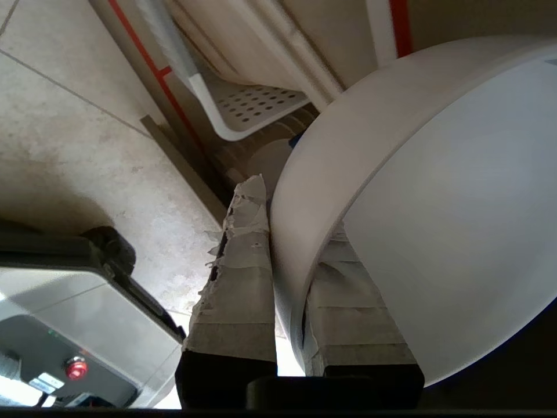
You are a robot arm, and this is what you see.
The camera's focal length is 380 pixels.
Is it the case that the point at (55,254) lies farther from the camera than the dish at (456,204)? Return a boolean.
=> True
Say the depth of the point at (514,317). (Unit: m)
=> It's roughly 0.147 m from the lens.
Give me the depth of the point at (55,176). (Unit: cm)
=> Approximately 59.0 cm.
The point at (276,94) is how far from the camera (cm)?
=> The depth is 46.8 cm.
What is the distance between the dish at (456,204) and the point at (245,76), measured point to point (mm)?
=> About 349 mm.
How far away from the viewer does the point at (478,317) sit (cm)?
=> Maybe 15.1 cm.
